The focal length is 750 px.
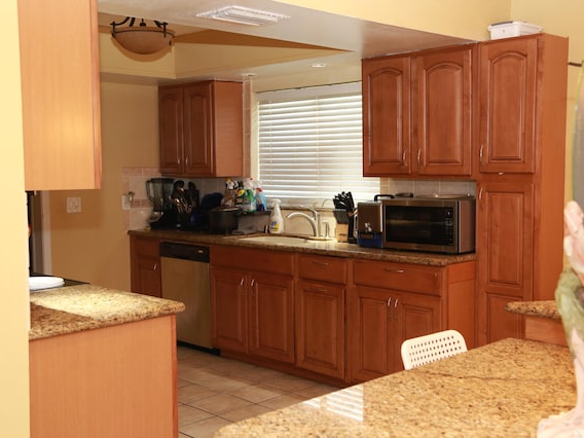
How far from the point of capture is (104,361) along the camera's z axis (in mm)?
2851

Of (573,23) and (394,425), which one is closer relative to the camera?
(394,425)

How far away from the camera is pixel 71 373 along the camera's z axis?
2740 millimetres

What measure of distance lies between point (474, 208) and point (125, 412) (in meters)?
2.52

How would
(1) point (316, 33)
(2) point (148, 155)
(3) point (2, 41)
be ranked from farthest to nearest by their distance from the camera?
(2) point (148, 155), (1) point (316, 33), (3) point (2, 41)

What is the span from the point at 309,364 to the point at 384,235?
1.02 metres

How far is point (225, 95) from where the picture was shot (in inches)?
241

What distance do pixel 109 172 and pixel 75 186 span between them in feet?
11.8

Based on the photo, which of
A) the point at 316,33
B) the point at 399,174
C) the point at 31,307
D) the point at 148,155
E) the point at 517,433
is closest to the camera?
the point at 517,433

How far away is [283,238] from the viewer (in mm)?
5828

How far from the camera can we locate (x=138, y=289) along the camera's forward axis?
6398mm

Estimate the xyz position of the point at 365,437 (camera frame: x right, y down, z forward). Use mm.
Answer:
(166, 493, 1692)

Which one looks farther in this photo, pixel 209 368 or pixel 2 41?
pixel 209 368

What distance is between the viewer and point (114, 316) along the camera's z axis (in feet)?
9.42

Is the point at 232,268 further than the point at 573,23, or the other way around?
the point at 232,268

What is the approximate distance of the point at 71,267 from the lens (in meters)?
6.05

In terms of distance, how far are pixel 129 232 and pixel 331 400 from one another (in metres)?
4.67

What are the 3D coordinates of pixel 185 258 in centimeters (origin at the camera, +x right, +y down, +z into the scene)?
(-84, 31, 590)

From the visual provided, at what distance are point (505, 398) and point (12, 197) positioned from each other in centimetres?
167

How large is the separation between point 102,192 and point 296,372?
228 cm

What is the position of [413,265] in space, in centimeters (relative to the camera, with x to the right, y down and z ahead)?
(72, 28, 442)

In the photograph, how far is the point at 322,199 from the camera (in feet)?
19.0

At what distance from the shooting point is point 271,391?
4932 mm
